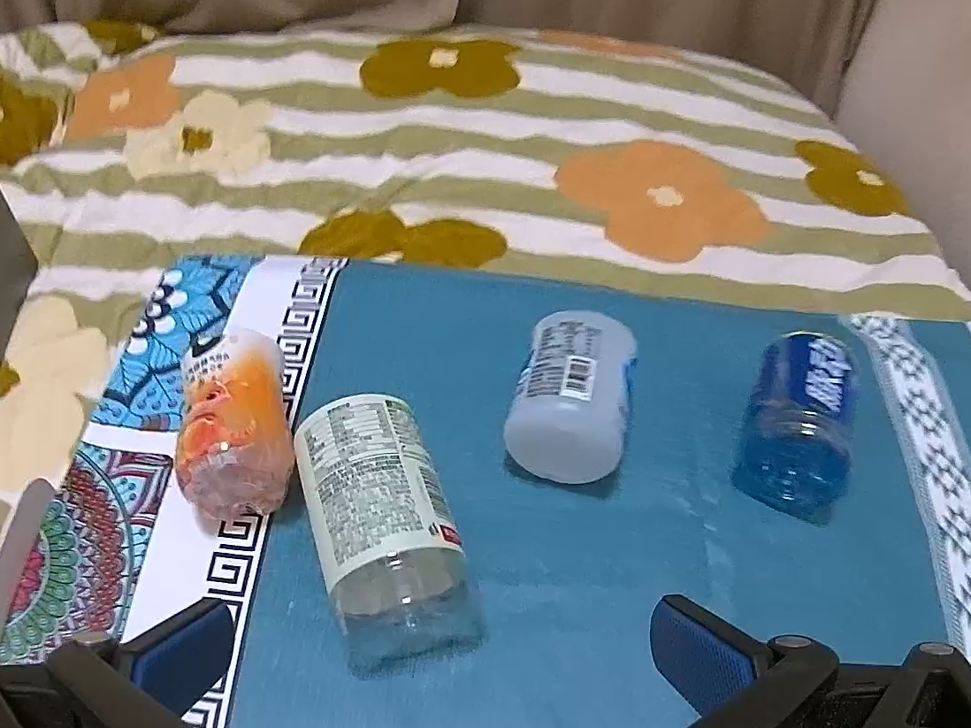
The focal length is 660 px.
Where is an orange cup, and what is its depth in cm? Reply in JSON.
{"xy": [234, 430], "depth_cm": 28.9}
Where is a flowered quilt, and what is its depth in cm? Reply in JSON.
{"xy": [455, 132], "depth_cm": 85.7}
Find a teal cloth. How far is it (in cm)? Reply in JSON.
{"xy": [544, 636], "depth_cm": 29.7}
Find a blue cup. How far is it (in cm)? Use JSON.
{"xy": [800, 415], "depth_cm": 29.8}
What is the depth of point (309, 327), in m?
0.403
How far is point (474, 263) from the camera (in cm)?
71.6
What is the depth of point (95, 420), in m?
0.356
